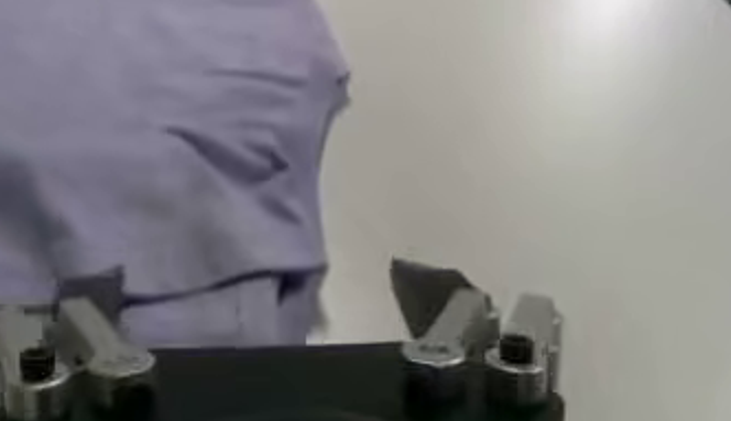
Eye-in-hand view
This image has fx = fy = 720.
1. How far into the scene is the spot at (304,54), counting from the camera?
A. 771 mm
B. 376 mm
B.
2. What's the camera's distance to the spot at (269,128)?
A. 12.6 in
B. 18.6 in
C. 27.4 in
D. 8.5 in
A.
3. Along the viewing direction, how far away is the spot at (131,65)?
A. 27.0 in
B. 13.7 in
B.
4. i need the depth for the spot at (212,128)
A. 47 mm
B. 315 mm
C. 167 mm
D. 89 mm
B.
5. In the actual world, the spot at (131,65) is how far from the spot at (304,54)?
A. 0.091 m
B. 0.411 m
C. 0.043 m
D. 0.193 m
A.
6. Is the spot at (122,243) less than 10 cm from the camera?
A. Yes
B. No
B.
